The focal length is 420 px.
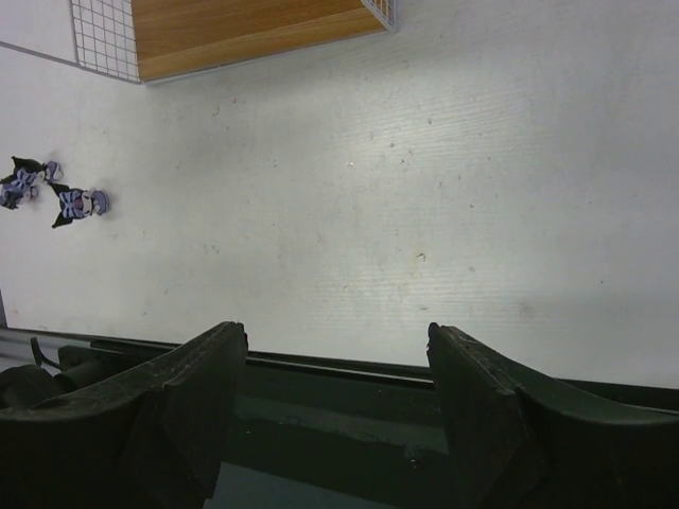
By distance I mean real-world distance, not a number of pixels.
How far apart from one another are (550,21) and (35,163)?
59.4cm

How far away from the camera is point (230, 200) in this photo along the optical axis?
1.481 ft

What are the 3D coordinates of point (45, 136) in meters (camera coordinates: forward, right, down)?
(0.559, -0.396, -0.159)

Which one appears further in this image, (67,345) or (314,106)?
(67,345)

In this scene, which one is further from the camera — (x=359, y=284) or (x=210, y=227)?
(x=210, y=227)

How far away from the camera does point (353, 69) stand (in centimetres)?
37.4

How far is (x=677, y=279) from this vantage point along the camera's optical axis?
299mm

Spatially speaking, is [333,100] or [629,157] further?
[333,100]

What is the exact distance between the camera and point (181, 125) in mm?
463

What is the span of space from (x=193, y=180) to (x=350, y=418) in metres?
0.310

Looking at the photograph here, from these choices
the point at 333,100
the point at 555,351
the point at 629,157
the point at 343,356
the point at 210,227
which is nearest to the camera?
the point at 629,157

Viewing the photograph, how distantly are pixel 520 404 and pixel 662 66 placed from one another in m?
0.326

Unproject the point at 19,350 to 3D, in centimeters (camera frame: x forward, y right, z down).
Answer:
(65.0, -50.0, 15.3)

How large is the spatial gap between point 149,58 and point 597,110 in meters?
0.436

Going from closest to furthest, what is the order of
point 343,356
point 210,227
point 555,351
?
point 555,351
point 343,356
point 210,227

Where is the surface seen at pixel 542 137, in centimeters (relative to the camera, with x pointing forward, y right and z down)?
(32.2, 15.9, -9.0)

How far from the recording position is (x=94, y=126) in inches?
20.43

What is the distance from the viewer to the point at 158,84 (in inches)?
18.44

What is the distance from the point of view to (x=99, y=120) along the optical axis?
20.25 inches

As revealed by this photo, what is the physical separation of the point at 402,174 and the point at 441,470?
0.931 feet

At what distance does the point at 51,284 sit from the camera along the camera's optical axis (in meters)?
0.604

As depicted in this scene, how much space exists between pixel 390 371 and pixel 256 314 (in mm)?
159

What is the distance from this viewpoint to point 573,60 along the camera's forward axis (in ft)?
1.003
